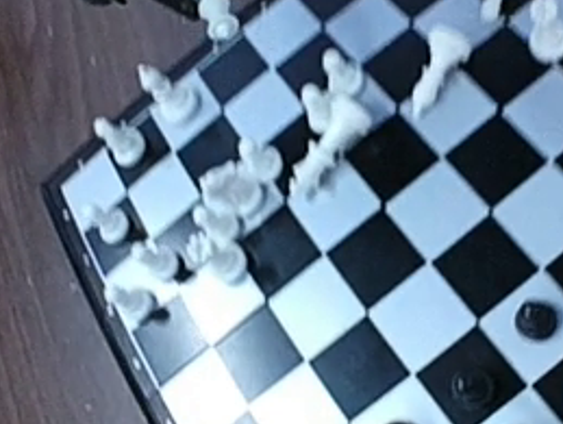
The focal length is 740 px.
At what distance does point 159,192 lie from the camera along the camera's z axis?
0.355m

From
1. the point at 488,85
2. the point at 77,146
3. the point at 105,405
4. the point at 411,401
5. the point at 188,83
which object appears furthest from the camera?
the point at 77,146

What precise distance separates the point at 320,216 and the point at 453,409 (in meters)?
0.100

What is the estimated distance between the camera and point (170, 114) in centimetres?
36.5

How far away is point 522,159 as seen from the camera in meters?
0.283

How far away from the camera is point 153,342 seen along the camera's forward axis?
1.075 ft

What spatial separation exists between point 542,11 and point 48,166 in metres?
0.283

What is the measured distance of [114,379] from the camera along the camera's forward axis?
0.349 m

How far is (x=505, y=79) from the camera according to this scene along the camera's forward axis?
29.8 centimetres

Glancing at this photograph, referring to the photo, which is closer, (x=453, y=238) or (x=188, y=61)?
(x=453, y=238)

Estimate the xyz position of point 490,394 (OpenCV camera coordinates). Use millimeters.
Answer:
(74, 67, 253)

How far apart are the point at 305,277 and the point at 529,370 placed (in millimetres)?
100

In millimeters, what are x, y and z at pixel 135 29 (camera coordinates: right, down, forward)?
(-89, -108, 429)

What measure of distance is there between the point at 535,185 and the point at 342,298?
0.089 meters

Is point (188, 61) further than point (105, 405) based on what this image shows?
Yes

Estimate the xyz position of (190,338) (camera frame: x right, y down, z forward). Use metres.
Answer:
(-0.040, 0.055, 0.321)

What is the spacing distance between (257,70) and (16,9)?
0.237 m

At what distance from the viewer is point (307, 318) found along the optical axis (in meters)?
0.299

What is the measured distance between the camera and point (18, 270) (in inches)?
15.80

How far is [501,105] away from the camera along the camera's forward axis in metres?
0.295

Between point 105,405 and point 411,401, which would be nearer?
point 411,401

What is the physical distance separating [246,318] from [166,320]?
1.60 inches

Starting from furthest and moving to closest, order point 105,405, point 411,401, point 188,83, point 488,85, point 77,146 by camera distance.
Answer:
point 77,146 → point 188,83 → point 105,405 → point 488,85 → point 411,401
